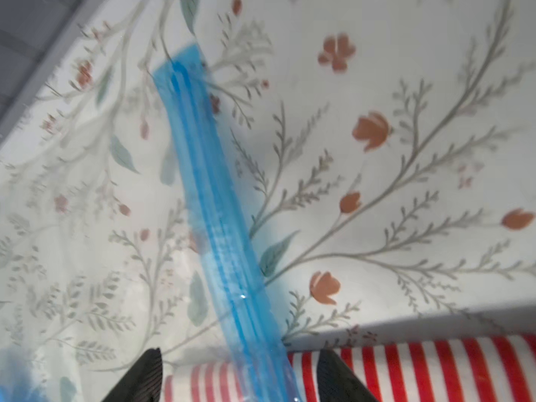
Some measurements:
For the fingers to line up with the red-striped cloth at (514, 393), the hand should shift 10 centimeters right.
